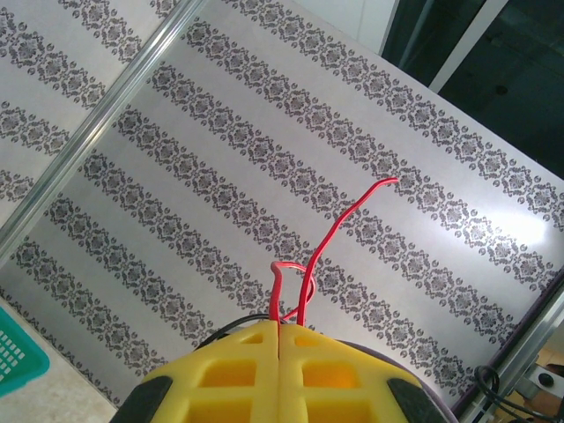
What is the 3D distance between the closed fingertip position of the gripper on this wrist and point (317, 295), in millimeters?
670

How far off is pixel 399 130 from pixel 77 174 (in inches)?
29.72

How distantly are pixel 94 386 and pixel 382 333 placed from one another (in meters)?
0.648

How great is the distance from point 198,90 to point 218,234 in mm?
342

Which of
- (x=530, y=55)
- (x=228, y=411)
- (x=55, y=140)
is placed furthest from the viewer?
(x=530, y=55)

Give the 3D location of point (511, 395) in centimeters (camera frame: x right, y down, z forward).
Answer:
(45.6, 35.1, 66.5)

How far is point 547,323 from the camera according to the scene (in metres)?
0.664

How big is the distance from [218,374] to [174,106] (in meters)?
0.827

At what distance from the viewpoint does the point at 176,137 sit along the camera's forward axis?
80.8 cm

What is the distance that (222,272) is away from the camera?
77.0 cm

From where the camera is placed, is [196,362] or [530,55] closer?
[196,362]

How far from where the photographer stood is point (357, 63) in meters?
0.767

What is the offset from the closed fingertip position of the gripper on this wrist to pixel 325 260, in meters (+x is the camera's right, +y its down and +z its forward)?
(0.106, 0.065, 0.654)

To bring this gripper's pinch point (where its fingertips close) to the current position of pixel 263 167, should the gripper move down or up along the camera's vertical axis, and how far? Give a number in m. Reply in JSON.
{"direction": "up", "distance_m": 0.138}

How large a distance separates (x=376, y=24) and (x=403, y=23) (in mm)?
231

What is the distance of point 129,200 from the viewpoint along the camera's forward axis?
31.84 inches

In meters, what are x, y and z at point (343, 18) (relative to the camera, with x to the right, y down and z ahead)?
(0.428, -1.246, 2.192)

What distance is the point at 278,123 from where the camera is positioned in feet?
2.566

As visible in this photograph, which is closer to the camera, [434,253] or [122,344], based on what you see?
[434,253]

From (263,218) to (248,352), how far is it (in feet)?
2.284

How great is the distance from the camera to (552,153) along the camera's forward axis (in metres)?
2.940

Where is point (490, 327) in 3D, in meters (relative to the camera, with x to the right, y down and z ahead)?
(0.437, 0.230, 0.699)

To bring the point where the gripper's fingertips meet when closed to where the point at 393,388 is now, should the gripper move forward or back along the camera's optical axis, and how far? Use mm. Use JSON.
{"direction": "back", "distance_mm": 33}

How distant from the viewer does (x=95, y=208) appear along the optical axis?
2.677ft

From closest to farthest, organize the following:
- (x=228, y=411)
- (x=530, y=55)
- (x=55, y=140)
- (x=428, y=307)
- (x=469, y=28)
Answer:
(x=228, y=411) < (x=428, y=307) < (x=55, y=140) < (x=469, y=28) < (x=530, y=55)

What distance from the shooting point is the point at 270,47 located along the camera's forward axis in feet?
2.615

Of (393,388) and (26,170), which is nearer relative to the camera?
(393,388)
